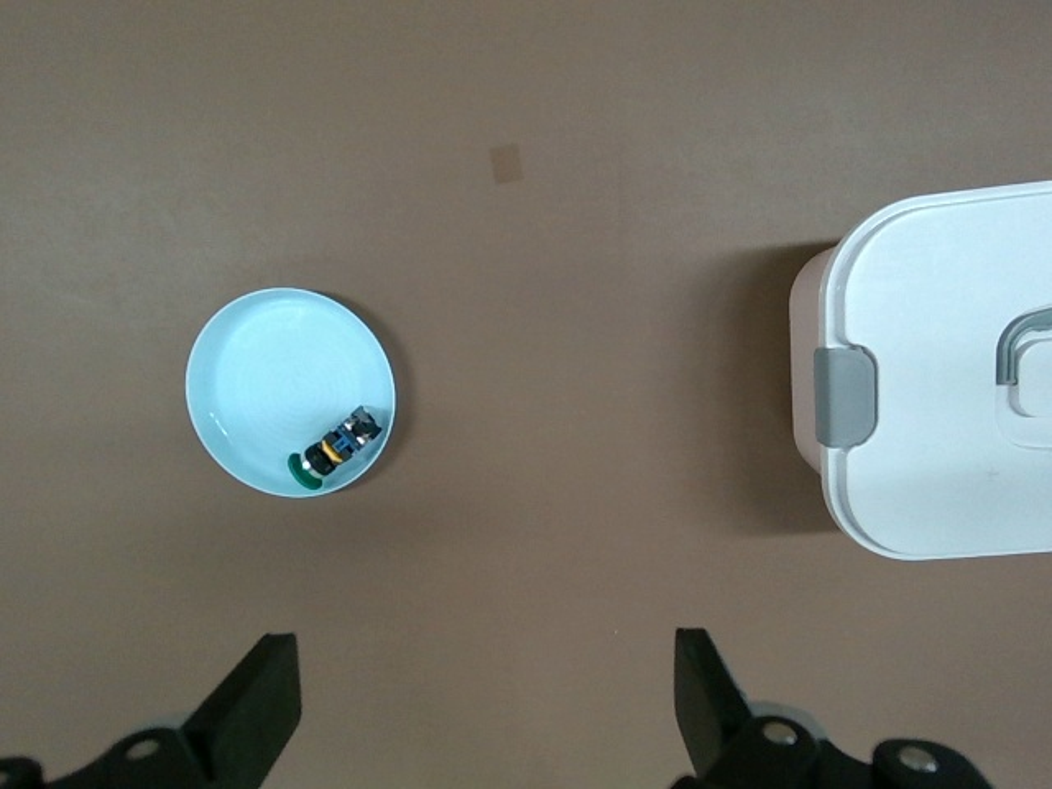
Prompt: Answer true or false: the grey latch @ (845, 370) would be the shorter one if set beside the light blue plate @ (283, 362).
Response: True

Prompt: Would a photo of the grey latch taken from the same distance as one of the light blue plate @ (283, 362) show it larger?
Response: No

